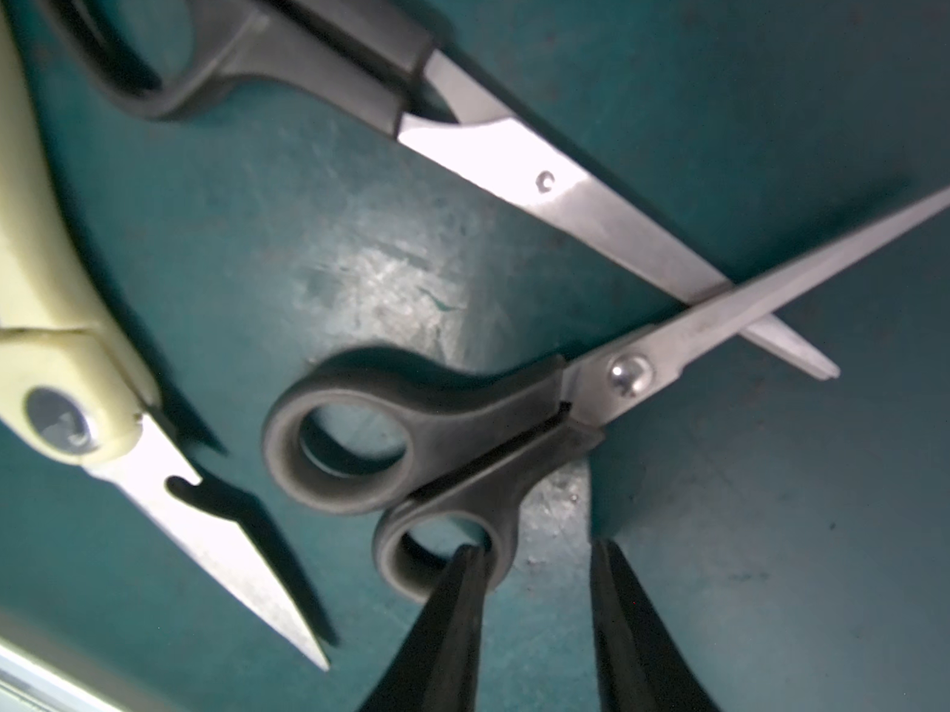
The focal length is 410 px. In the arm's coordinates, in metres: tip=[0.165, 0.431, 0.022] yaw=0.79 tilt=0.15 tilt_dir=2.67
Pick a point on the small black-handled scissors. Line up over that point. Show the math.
Small black-handled scissors: at (437, 436)
Going straight down, the gripper lands at: (524, 545)
Gap right in the picture ≈ -0.019 m
Gap up in the picture ≈ 0.033 m
Picture right, in the arm's axes = (cos(yaw), sin(yaw)) = (cos(0.79), sin(0.79)) = (0.704, 0.710)
Picture up, in the arm's axes = (-sin(yaw), cos(yaw)) = (-0.710, 0.704)
Move = gap right × picture right + gap up × picture up = -0.019 × (0.704, 0.710) + 0.033 × (-0.710, 0.704) = (-0.037, 0.010) m
New position = tip + move = (0.165, 0.431) + (-0.037, 0.010) = (0.128, 0.441) m
Distance to move = √((-0.037)² + 0.010²) = 0.038 m
Lined up to begin with (within 0.02 m)? 0.038 ≥ 0.02, so no
